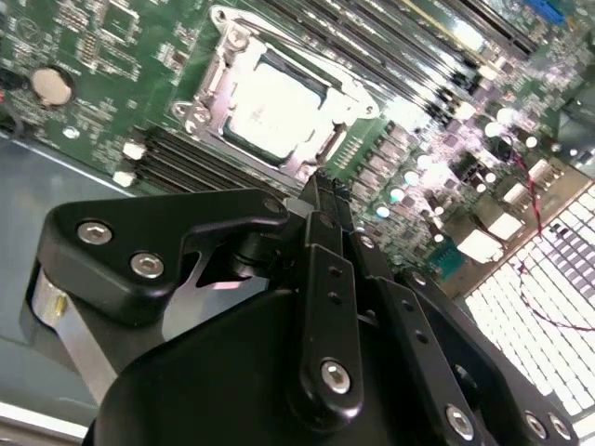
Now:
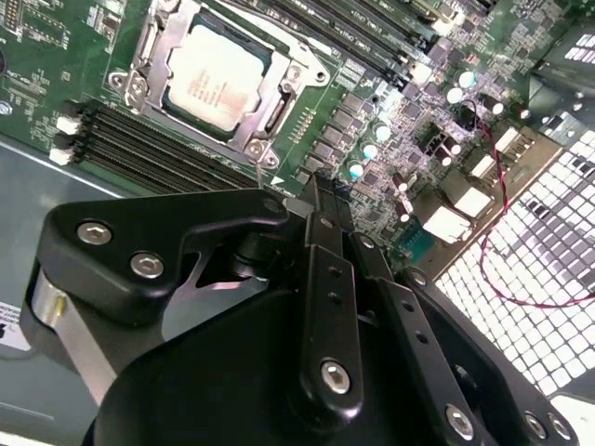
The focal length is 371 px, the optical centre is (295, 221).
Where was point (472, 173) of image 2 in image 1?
[504, 198]
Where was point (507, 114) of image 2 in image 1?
[538, 146]
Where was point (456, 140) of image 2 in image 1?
[490, 169]
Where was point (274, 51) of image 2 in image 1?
[330, 87]
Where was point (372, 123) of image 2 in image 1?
[414, 152]
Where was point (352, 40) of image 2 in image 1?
[401, 78]
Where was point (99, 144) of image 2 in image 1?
[157, 166]
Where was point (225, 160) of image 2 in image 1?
[274, 182]
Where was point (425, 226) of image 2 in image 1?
[459, 246]
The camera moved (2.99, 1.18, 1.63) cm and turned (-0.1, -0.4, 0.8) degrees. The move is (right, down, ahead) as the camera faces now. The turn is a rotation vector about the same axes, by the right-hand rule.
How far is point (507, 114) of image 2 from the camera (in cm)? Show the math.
In image 1: (538, 146)
Lens distortion: small
With the camera's turn undone = (538, 146) rotated by (0.1, 0.4, -0.8) degrees = (541, 142)
Shift in x = 541 − 507 = 34 px
Pixels from centre = 541 − 295 = 246 px
Depth = (focal length × move right − pixels from centre × move ahead) / shift = (371 × 2.99 − 246 × 1.63) / 34 = (1109.29 − 400.98) / 34 = 708.31 / 34 = 20.8 cm
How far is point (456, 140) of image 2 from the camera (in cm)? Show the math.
In image 1: (490, 169)
Lens distortion: small
With the camera's turn undone = (490, 169) rotated by (0.1, 0.4, -0.8) degrees = (493, 165)
Shift in x = 493 − 456 = 37 px
Pixels from centre = 493 − 295 = 198 px
Depth = (focal length × move right − pixels from centre × move ahead) / shift = (371 × 2.99 − 198 × 1.63) / 37 = (1109.29 − 322.74) / 37 = 786.55 / 37 = 21.3 cm
